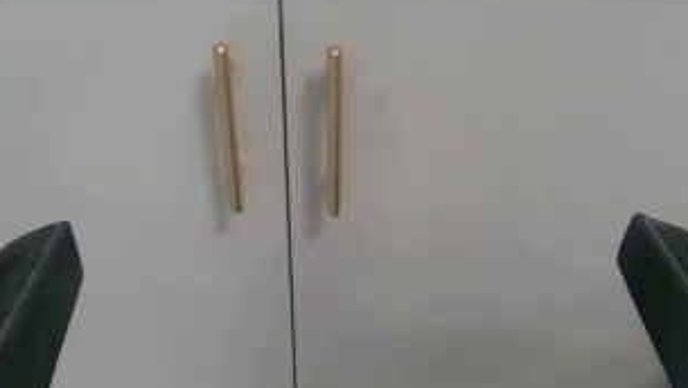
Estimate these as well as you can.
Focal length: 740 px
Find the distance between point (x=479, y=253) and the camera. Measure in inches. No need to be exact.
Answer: Close to 27 inches.
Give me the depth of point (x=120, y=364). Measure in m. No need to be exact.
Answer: It's roughly 0.80 metres from the lens.
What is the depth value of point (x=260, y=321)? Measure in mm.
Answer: Somewhere near 754 millimetres.
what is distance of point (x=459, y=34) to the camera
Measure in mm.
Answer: Depth: 554 millimetres.
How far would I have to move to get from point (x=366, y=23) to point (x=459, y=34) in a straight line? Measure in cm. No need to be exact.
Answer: Roughly 7 centimetres.
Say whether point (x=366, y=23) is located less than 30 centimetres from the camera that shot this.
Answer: no
